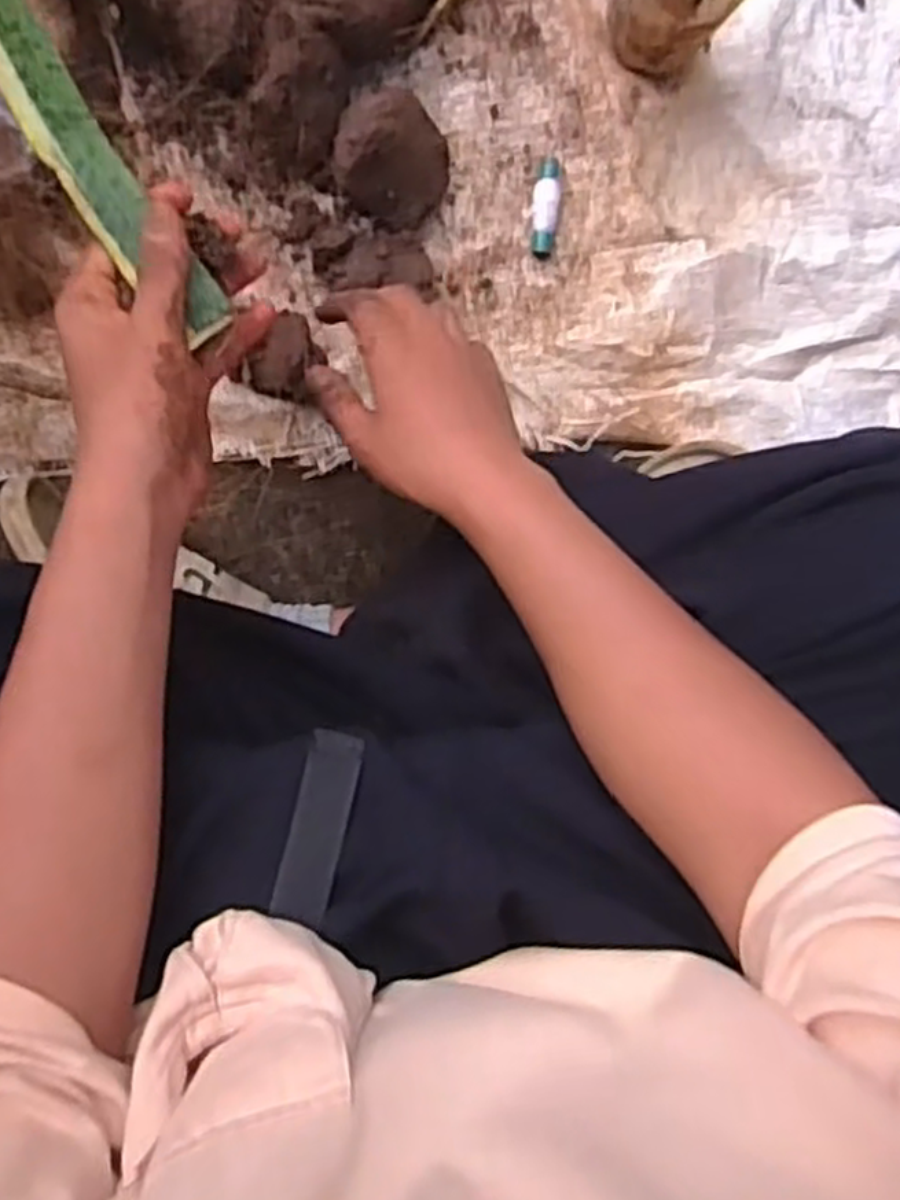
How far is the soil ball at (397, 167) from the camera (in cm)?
63.5
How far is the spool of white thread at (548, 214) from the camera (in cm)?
66.9
